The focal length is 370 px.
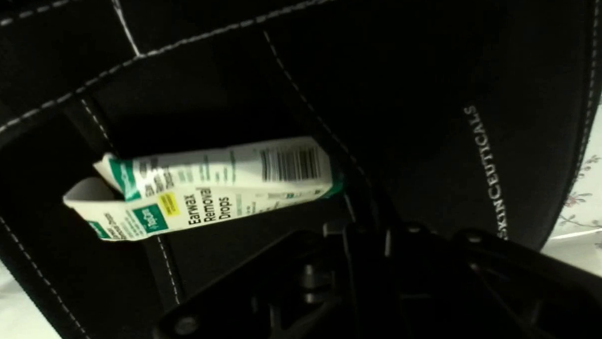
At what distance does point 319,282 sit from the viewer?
0.402 feet

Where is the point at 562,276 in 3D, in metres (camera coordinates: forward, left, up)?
(0.101, -0.072, -0.029)

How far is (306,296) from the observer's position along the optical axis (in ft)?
0.41

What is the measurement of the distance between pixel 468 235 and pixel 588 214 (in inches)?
13.03

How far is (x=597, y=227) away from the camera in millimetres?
366

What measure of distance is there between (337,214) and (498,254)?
0.09m

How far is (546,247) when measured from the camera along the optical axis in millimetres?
394

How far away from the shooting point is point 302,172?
161mm

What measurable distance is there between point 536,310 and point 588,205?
328mm

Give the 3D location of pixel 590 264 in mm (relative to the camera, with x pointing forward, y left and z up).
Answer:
(389, -307, -101)

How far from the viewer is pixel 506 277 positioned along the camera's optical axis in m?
0.11

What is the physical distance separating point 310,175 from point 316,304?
0.06 metres

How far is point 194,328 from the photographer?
0.08m

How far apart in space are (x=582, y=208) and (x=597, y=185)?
2.9 centimetres

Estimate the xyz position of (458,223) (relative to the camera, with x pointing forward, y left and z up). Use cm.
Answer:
(19.5, -8.4, -2.9)

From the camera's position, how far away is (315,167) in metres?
0.16

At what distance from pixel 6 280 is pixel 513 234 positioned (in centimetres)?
67.8

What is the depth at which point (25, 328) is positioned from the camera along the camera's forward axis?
1.782 ft
